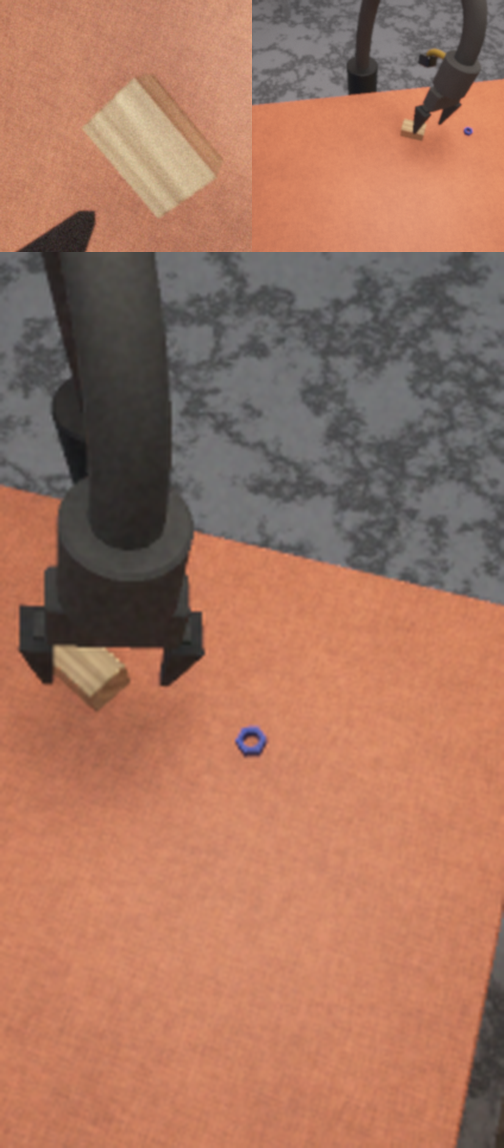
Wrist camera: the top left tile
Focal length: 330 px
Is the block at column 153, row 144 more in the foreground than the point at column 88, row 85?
Yes.
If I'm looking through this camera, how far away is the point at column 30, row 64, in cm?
18.9 cm.
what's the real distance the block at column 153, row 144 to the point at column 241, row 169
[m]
0.049 m.
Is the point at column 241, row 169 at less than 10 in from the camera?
Yes.
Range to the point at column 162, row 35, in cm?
15.7 cm.
